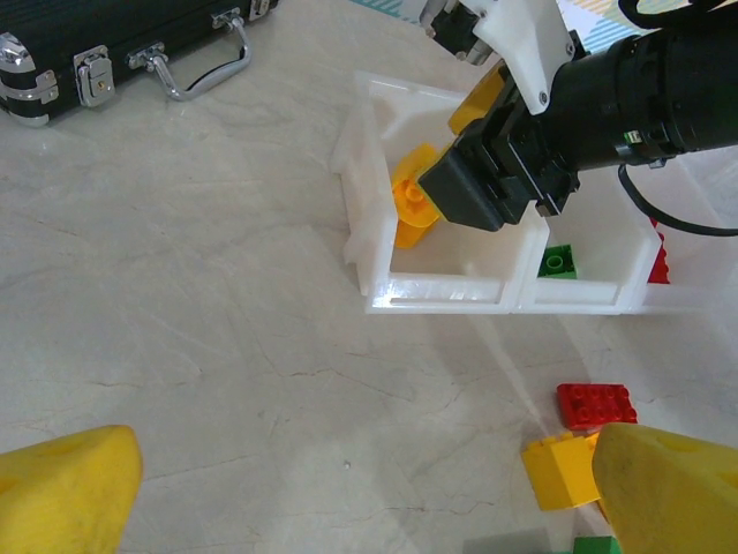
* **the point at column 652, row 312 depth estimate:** 0.403 m.
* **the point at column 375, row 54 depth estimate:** 0.507 m.
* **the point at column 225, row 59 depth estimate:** 0.415 m.
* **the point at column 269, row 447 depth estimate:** 0.264 m.
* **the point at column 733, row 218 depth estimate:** 0.615 m.
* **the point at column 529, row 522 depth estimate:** 0.297 m.
